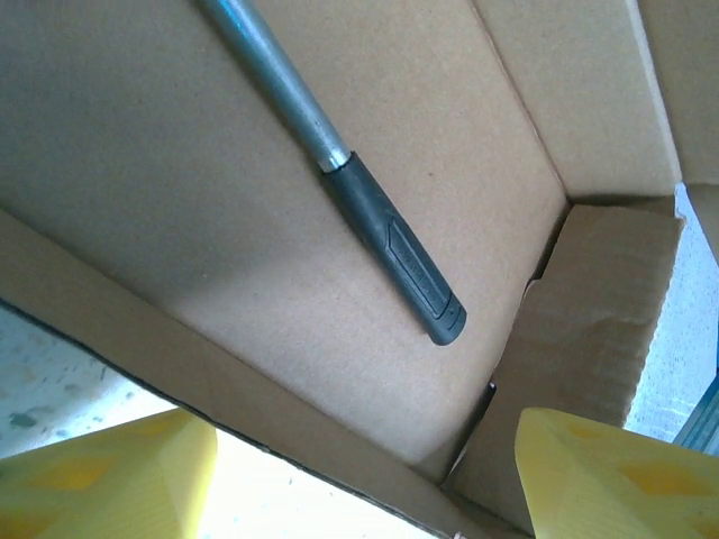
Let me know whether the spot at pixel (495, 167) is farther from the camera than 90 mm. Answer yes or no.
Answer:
yes
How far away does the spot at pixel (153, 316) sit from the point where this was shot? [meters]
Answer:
0.102 m
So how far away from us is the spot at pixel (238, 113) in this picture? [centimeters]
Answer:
11.7 cm
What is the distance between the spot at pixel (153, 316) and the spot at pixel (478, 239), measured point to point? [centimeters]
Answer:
13.4 cm
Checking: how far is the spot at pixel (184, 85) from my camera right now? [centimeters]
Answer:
10.8 cm
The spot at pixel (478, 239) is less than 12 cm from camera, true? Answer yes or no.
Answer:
no
